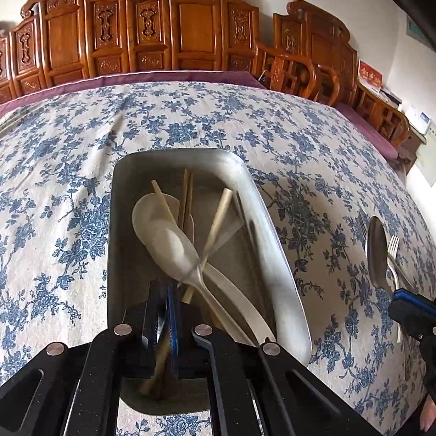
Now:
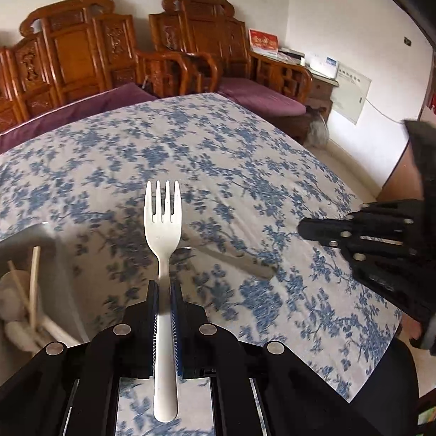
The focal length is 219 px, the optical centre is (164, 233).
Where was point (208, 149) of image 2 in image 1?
[344, 157]
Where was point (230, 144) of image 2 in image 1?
[359, 161]
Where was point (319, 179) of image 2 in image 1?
[417, 222]
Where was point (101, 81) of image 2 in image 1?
[218, 60]
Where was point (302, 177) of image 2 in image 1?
[407, 215]
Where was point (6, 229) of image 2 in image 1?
[135, 150]
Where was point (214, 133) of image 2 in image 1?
[345, 145]
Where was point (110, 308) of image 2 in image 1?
hidden
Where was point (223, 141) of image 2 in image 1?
[354, 156]
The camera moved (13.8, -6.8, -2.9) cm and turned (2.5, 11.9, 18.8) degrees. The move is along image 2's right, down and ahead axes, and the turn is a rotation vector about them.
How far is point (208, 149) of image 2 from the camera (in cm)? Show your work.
Same point in image 1: (344, 157)
Lens distortion: too large to triangulate
Estimated depth ≈ 40.2 cm
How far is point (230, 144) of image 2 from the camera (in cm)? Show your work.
Same point in image 1: (359, 161)
Lens distortion: too large to triangulate
Estimated depth ≈ 41.6 cm
